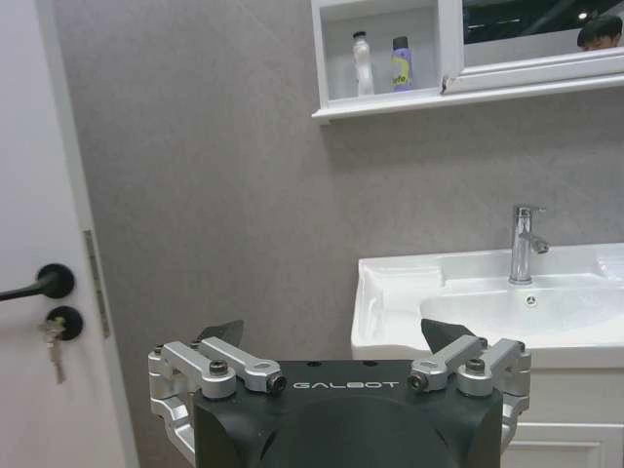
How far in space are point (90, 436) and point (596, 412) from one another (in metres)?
0.73

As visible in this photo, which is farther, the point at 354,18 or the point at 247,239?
the point at 247,239

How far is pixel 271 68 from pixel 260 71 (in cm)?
2.8

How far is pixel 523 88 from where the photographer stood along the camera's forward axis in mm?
772

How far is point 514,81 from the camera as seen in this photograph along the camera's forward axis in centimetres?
77.7

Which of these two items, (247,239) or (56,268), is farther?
(247,239)

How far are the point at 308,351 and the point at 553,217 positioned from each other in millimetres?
711

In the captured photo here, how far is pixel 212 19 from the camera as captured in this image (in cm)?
92.6

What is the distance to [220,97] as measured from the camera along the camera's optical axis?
957mm

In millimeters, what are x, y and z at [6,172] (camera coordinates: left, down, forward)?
(402, -86, 490)

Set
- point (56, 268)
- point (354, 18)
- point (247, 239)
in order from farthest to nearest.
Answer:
point (247, 239) > point (354, 18) > point (56, 268)

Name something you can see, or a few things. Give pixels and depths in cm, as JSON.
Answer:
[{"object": "purple bottle", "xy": [401, 64], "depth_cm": 81.7}, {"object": "white bottle", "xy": [363, 64], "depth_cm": 83.2}]

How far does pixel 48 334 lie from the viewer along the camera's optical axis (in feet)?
1.65

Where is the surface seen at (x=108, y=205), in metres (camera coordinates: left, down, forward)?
(0.571, -0.091, 1.049)

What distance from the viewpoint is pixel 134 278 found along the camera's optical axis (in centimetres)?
108.0

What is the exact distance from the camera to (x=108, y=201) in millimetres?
1047

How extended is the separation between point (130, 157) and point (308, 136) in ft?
1.59

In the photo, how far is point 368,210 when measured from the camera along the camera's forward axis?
96.2cm
